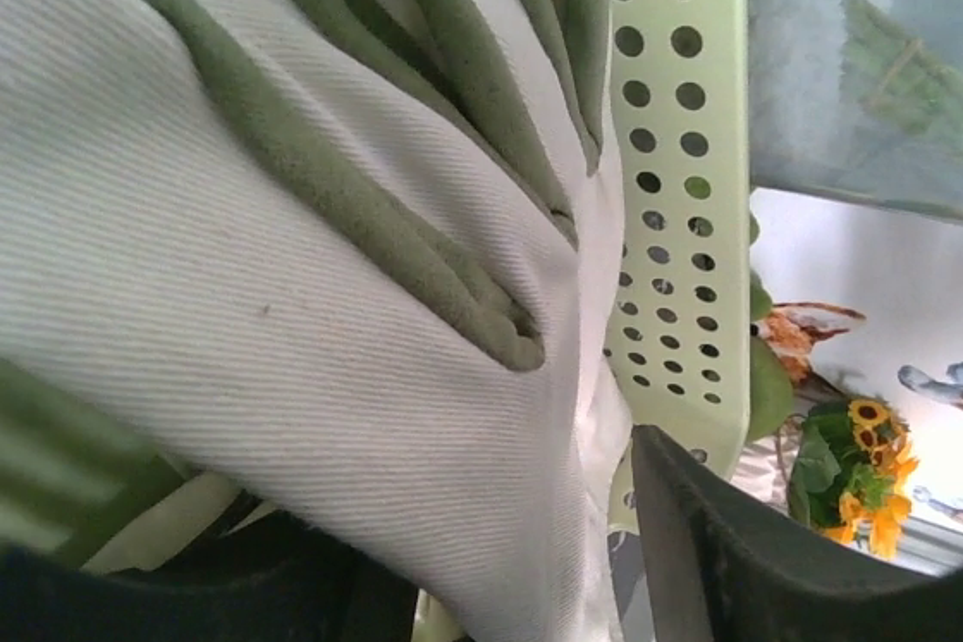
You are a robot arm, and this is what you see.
Compared with the pale storage basket at <678, 334>, is the fabric at <346, 279> farther from the camera or closer to it?
closer
Which direction, right or left, would a robot push the pale storage basket at <678, 334> to get it to the fabric at <346, 279>?
left
